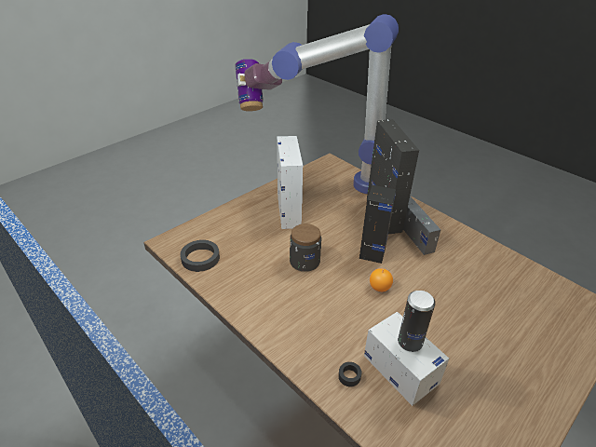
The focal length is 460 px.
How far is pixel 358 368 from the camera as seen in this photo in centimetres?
97.8

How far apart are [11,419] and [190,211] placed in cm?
134.5

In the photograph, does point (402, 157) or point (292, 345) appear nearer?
point (292, 345)

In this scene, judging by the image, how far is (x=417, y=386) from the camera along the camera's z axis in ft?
2.909

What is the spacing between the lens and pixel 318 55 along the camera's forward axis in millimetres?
1264

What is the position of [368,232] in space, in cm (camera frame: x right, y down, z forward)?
(18.8, 2.3, 120.9)

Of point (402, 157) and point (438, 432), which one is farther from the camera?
point (402, 157)

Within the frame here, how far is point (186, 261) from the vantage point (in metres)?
1.226

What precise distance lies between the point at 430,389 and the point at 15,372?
5.675ft

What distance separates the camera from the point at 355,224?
4.574ft

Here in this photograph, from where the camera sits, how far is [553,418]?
906 millimetres

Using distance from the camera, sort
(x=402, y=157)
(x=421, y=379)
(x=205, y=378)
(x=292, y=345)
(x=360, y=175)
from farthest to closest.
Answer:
1. (x=205, y=378)
2. (x=360, y=175)
3. (x=402, y=157)
4. (x=292, y=345)
5. (x=421, y=379)

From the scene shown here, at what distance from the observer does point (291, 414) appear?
1.769 m

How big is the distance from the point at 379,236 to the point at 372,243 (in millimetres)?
35

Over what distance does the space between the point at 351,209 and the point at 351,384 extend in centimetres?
62.9

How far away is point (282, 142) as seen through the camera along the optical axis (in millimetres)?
1338

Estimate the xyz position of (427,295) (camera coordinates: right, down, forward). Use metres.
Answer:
(0.250, 0.139, 0.864)
